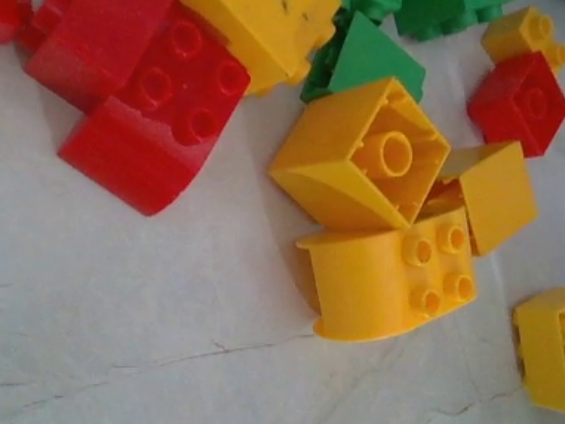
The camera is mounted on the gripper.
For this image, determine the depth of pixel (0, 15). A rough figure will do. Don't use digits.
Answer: Thirteen centimetres.
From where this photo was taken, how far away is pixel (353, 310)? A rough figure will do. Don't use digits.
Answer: Eighteen centimetres.
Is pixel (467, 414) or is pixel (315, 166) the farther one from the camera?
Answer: Pixel (467, 414).
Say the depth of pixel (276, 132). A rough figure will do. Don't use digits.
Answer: Twenty centimetres.
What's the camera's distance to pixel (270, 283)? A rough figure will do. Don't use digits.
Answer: Nineteen centimetres.
